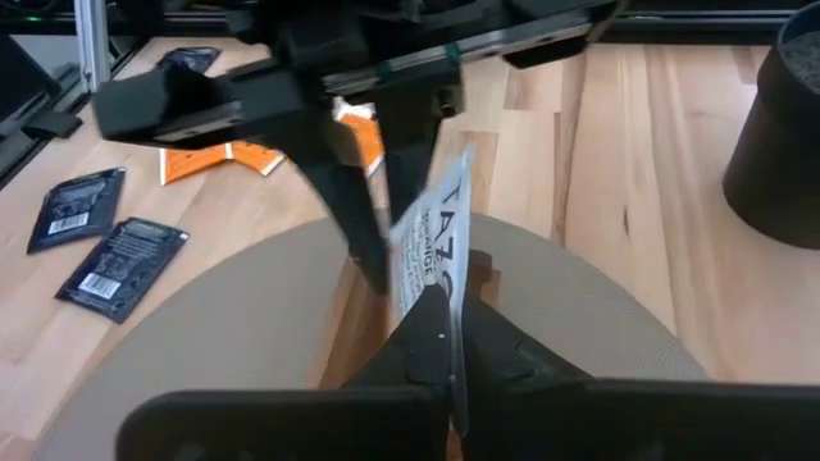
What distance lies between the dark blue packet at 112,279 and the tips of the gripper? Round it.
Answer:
28 cm
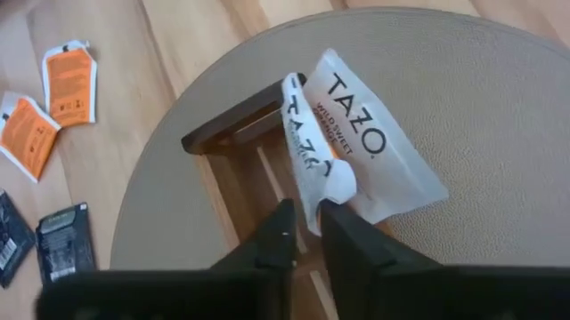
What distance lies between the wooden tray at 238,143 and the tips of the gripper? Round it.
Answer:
8 cm
